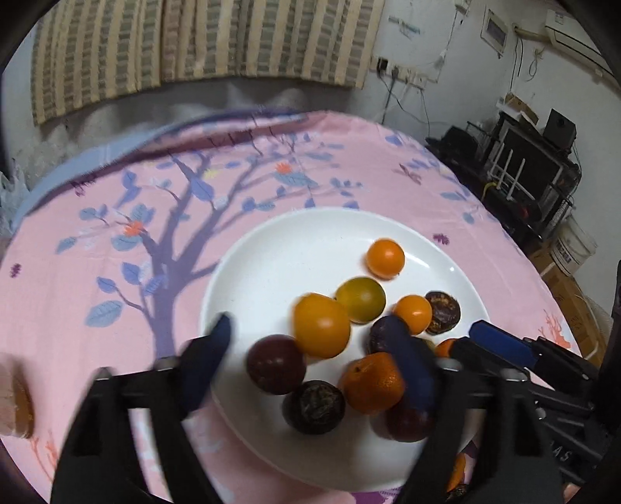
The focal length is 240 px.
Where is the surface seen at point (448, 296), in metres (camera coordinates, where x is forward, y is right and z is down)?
(0.199, 0.136, 0.040)

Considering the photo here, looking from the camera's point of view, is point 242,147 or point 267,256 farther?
point 242,147

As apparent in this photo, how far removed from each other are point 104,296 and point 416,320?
0.921ft

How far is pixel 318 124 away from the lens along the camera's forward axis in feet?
1.54

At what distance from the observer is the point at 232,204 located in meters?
0.28

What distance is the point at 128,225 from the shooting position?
0.739ft

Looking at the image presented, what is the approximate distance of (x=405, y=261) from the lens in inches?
9.68

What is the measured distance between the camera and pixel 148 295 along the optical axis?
0.18 meters

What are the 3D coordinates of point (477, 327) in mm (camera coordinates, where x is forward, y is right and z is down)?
(133, 122, 51)

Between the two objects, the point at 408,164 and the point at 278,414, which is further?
the point at 408,164

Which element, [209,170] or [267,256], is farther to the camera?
[209,170]

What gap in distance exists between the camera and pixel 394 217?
32.0 cm

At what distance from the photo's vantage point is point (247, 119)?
1.244 feet

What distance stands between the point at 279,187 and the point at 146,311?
0.23 metres

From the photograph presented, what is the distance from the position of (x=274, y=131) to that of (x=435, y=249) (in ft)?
1.23

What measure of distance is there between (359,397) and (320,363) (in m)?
0.05

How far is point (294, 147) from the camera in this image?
1.385 feet

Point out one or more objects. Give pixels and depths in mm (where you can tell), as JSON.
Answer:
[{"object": "pink tablecloth", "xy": [97, 271]}, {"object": "orange-yellow fruit", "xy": [321, 324], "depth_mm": 142}, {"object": "mandarin", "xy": [371, 382], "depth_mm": 124}, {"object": "white plate", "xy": [272, 248], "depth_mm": 215}, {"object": "yellow-green fruit", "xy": [359, 298], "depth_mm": 176}]
